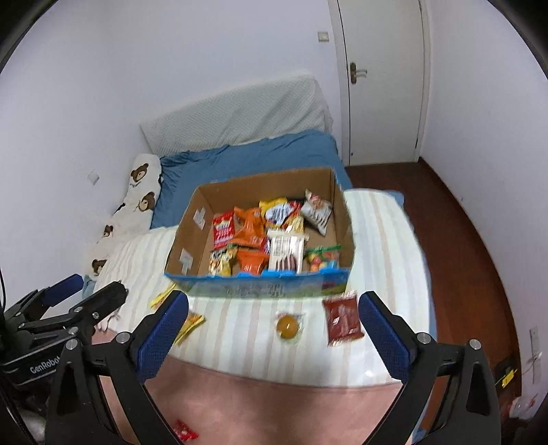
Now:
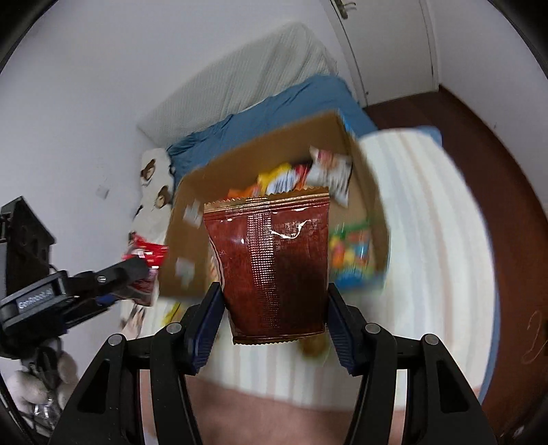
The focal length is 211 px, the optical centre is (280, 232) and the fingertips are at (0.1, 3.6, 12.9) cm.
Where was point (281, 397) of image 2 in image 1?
[256, 376]
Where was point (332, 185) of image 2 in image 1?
[316, 218]
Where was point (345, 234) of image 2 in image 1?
[322, 252]
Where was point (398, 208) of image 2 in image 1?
[361, 243]
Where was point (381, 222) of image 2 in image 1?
[349, 246]
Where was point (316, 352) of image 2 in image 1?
[290, 335]
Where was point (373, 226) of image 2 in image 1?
[341, 250]
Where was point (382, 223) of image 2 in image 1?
[349, 247]
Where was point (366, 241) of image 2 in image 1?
[335, 259]
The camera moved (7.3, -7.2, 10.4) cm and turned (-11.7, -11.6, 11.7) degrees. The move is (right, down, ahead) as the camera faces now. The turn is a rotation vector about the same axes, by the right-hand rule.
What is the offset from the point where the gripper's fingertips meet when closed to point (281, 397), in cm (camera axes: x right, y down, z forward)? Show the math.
Match in image 1: (256, 376)
Lens distortion: too large to triangulate
Estimated depth ~ 26.2 cm
Right of the camera ~ 0.2 cm
Down from the camera ~ 26.5 cm
Offset = (right, down, depth) - fingertips = (0.2, 26.5, 26.2) - (0.1, 3.6, 12.9) = (0.1, 22.9, 13.3) cm
Would the fingertips close on that exact spot? no
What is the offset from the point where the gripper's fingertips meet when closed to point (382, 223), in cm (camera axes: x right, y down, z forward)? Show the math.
Match in image 1: (349, 247)
Lens distortion: small
Without the rotation = (349, 247) rotated by (11.7, 11.6, -11.7) degrees = (399, 183)
Disparity in y = 183 - 223 = -40 px
Pixels from centre = 183 - 232 = -49 px
Depth = (focal length * move down - pixels from centre * move ahead) / disparity = (211 * (-7.2) - (-49) * 10.4) / (-40) = (-1519.2 - (-509.6)) / (-40) = -1009.6 / (-40) = 25.2 cm
Right of the camera ~ 13.4 cm
Down from the camera ~ -1.2 cm
Offset = (right, down, depth) - fingertips = (13.4, -1.2, 25.2) - (0.1, 3.6, 12.9) = (13.3, -4.8, 12.3) cm
Would the fingertips close on that exact spot? no
